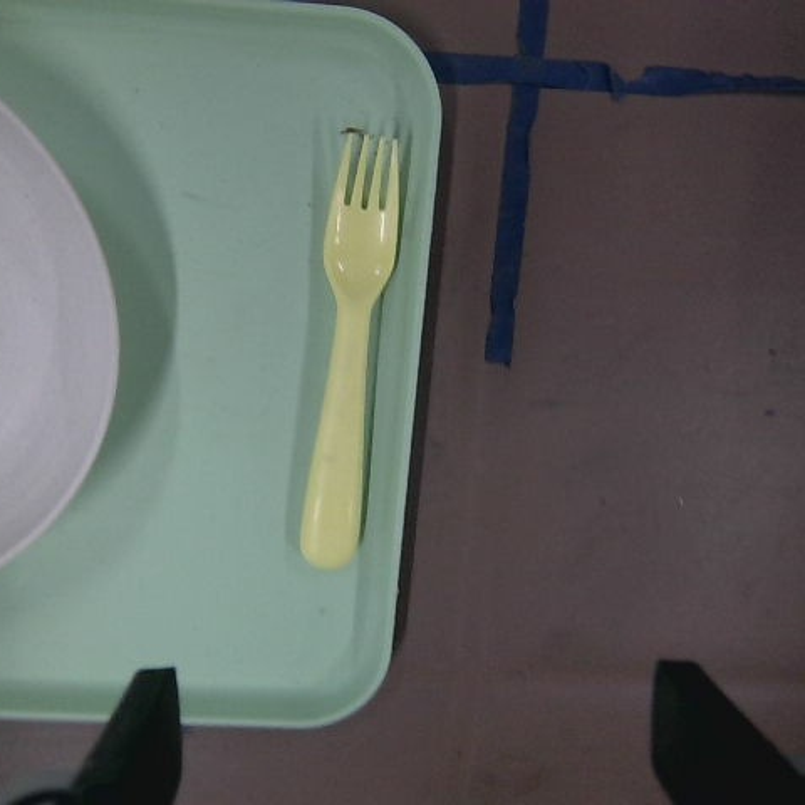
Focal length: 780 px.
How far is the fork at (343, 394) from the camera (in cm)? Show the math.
Actual size ≈ 15.8 cm
Opposite edges: (324, 567), (372, 138)
Size in the image = √((372 - 324)² + (567 - 138)²) = 432 px
Depth = focal length × actual size / size in the image = 780 × 15.8 / 432 = 28.5 cm
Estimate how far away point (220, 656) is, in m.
0.310
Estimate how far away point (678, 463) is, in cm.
30.3
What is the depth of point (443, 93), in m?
0.269
